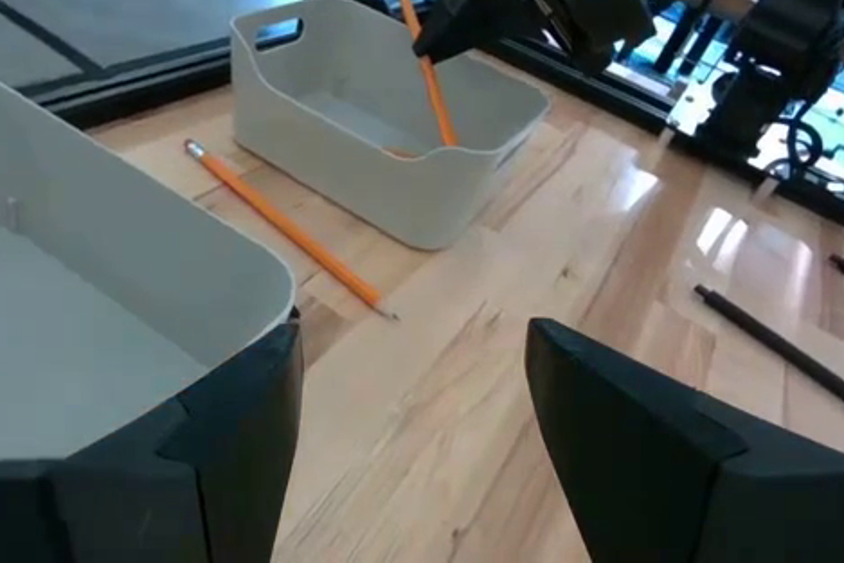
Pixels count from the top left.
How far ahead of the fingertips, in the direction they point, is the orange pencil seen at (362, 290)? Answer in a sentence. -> I'd say 201 millimeters.
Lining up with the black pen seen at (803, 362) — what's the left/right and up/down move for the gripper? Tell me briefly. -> Just 276 millimeters right and 142 millimeters down.
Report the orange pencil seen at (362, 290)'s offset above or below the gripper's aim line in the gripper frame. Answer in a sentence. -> The gripper should go 79 millimeters down.
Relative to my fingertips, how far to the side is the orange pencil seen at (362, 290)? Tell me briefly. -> Should be 9 millimeters left.
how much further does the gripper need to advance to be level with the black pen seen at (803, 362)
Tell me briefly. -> 229 millimeters.
